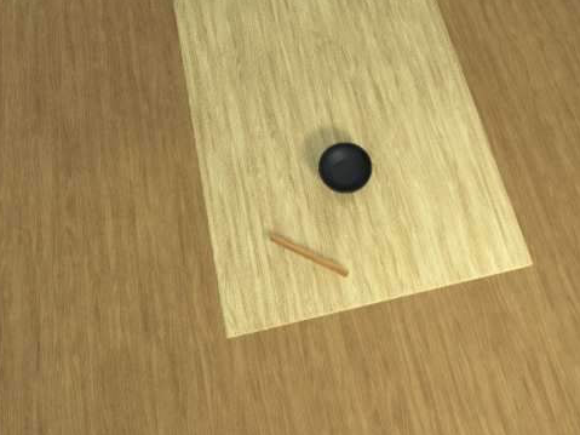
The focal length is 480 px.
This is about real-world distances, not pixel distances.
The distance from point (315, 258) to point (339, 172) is 7.3 in.
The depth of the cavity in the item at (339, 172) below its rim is 1.2 in.
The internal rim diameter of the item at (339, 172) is 4.0 in.
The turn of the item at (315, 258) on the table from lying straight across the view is 27°.
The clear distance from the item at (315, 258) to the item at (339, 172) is 5.0 in.
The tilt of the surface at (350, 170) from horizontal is 1°.
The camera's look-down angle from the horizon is 74°.
